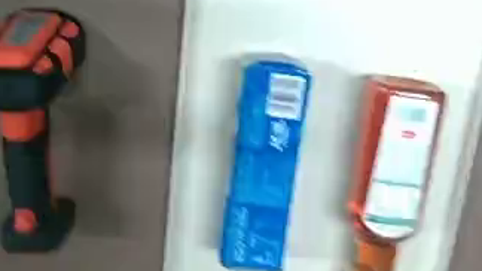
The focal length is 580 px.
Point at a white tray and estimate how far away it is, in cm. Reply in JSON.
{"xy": [357, 6], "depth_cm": 48.6}
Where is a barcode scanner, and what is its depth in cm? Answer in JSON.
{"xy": [30, 55], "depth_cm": 41.5}
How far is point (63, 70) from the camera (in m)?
0.434
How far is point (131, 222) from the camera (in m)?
0.538
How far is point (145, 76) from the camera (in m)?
0.500
